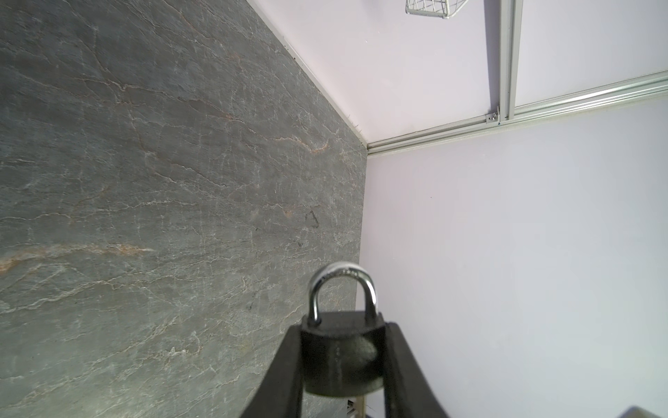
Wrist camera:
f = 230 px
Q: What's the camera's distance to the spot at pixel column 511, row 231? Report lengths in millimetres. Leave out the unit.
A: 564
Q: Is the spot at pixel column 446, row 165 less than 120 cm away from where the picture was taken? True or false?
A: true
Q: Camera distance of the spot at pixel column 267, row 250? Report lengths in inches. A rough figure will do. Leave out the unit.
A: 16
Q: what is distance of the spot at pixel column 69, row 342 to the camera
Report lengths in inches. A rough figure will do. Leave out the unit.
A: 8
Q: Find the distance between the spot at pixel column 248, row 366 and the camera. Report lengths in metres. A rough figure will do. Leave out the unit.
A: 0.36
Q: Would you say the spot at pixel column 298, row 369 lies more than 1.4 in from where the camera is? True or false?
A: true
